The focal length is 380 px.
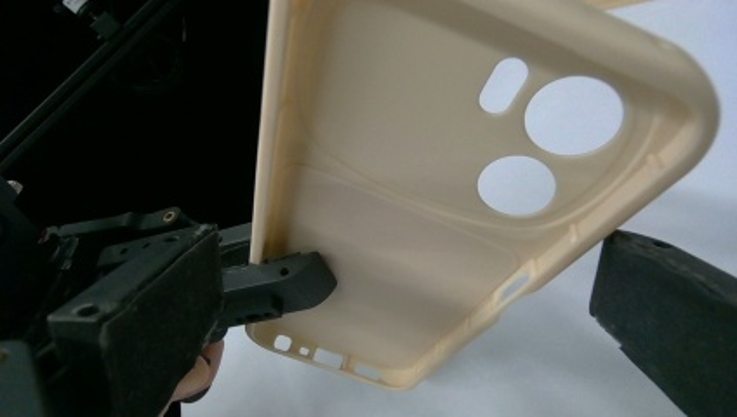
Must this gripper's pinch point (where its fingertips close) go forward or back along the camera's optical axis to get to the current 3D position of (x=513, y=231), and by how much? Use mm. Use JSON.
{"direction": "back", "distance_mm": 22}

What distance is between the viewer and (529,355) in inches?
6.94

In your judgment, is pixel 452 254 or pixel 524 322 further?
pixel 524 322

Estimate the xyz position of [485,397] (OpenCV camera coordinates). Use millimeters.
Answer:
(56, 90, 178)

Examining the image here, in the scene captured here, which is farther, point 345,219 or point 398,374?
point 398,374

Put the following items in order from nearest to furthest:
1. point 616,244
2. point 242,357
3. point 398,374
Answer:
point 616,244 < point 398,374 < point 242,357

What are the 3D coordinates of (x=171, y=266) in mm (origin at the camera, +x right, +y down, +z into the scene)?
(-41, 12, 79)

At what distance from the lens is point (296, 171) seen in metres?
0.087

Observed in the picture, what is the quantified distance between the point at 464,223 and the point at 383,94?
0.039 metres

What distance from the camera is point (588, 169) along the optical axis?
7.9cm

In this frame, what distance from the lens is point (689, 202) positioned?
168 millimetres

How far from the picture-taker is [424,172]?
0.082 metres

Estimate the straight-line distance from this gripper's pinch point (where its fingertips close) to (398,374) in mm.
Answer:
82

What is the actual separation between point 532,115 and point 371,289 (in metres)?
0.214

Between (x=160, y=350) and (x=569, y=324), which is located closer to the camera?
(x=160, y=350)

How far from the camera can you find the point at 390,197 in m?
0.088

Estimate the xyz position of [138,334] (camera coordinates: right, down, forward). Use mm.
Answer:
(-42, 23, 69)

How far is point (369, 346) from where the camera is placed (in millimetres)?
155

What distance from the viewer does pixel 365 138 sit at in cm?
7.7

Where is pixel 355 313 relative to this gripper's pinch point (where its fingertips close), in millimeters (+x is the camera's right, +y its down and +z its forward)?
(-13, 32, 25)

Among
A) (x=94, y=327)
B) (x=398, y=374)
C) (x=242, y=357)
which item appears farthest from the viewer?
(x=242, y=357)

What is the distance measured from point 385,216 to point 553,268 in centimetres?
4.1

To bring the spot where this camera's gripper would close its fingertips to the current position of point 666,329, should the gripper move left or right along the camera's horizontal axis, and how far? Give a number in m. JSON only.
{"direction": "right", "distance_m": 0.052}

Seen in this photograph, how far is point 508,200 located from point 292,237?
0.175 meters

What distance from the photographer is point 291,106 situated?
0.074 meters

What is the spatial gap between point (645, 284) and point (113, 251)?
17.6cm

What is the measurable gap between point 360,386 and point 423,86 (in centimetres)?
21.5
